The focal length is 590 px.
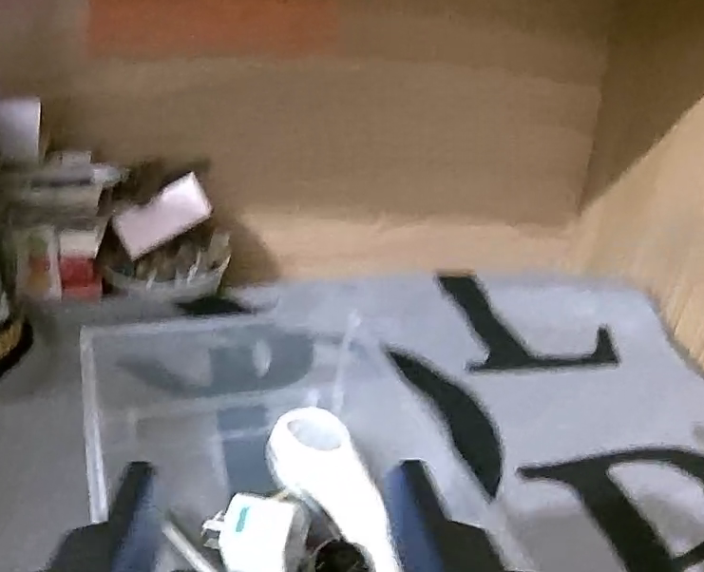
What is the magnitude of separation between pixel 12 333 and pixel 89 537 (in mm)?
302

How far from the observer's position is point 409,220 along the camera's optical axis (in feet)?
1.971

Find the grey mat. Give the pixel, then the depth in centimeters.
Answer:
[611,505], 33.9 centimeters

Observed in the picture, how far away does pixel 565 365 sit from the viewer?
0.478 m

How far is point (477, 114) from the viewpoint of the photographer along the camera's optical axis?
0.568 m

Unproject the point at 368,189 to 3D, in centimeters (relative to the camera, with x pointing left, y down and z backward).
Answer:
(-1.7, -9.5, -57.0)

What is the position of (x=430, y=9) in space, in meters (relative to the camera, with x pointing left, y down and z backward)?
(-0.079, -0.258, -0.501)

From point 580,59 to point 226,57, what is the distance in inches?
14.72

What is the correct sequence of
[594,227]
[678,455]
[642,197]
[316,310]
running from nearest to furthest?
[678,455] → [316,310] → [642,197] → [594,227]

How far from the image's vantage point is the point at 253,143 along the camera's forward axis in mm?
511

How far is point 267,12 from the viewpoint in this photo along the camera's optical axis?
459mm

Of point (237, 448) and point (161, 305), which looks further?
point (161, 305)

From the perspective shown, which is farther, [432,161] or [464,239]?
[464,239]

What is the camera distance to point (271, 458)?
1.020ft

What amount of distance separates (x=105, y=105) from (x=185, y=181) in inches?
4.24

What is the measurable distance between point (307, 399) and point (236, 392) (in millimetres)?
48

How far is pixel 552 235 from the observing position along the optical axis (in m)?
0.669

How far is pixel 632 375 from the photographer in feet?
1.573
